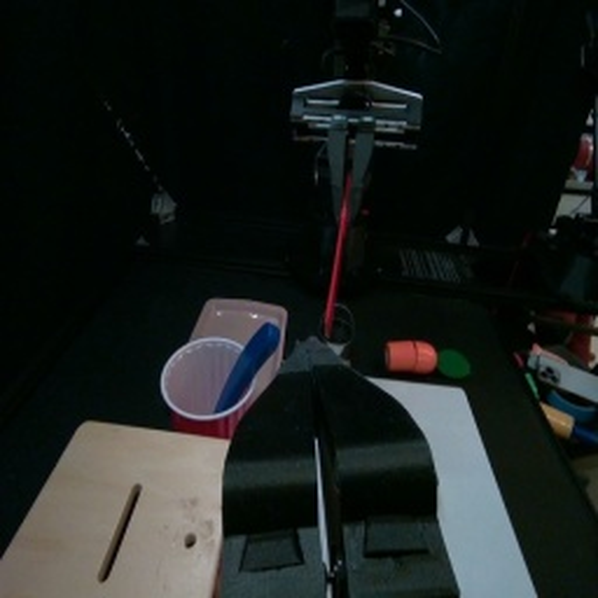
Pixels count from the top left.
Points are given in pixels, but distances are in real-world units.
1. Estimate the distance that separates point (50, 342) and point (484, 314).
Measured point to point, point (50, 342) and point (484, 314) are 29.5 inches apart.
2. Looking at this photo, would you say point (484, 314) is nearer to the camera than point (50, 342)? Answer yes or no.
no
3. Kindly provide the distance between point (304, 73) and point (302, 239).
The estimated distance from point (302, 239) to point (304, 73) is 10.5 inches.
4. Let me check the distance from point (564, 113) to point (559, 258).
The straight-line distance between point (564, 113) and point (559, 258) is 8.5 inches.
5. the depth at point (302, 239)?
Looking through the camera, point (302, 239) is about 32.0 inches away.
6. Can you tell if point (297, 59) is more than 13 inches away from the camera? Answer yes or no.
yes
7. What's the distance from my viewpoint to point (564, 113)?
The photo places point (564, 113) at a depth of 28.1 inches.
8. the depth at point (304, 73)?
Point (304, 73) lies at roughly 30.4 inches from the camera.
